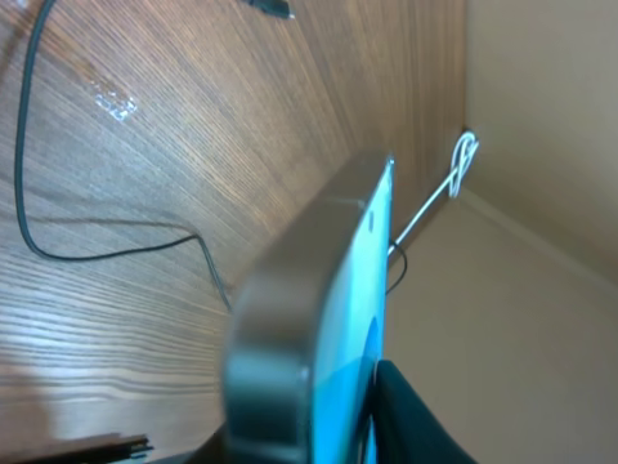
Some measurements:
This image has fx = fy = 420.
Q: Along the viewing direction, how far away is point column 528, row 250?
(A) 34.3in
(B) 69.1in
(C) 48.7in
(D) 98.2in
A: A
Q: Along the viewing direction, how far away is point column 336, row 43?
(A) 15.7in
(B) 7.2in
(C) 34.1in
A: A
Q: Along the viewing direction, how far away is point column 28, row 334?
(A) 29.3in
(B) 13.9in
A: B
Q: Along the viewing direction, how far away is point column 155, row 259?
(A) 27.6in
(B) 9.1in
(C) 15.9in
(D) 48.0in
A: C
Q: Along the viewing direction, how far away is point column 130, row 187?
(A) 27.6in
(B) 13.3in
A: B
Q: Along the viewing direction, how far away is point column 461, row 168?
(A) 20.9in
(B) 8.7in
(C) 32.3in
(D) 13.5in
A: C
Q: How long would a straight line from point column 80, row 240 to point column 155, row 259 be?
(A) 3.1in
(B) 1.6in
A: A
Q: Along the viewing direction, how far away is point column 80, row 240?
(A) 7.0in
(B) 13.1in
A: B
